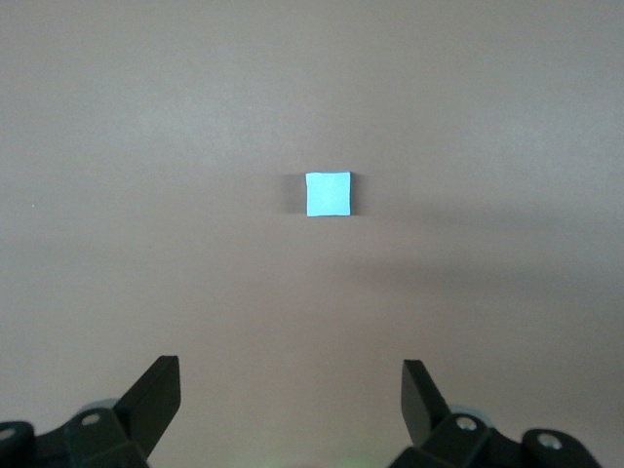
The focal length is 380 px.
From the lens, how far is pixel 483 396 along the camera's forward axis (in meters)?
0.62

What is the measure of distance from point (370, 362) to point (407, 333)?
76mm

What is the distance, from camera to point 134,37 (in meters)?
0.55

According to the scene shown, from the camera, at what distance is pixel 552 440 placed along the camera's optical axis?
0.314ft

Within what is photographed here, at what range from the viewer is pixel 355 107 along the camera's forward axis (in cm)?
55.1

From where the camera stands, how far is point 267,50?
1.777 ft

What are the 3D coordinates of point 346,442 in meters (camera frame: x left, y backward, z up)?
(-0.054, -0.649, -0.352)

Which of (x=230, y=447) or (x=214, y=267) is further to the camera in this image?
(x=230, y=447)

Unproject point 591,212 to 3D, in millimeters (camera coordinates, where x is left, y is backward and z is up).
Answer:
(-414, -561, 39)

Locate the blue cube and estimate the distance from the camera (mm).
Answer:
(329, 193), 520 mm

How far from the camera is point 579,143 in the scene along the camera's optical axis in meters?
0.55

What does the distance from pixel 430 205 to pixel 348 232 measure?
0.13 m

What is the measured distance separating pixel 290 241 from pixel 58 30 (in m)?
0.46

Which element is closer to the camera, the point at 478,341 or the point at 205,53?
the point at 205,53

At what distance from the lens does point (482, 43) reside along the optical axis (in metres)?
0.53

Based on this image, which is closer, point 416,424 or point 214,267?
point 416,424

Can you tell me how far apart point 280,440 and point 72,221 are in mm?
504

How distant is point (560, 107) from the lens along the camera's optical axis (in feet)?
1.76
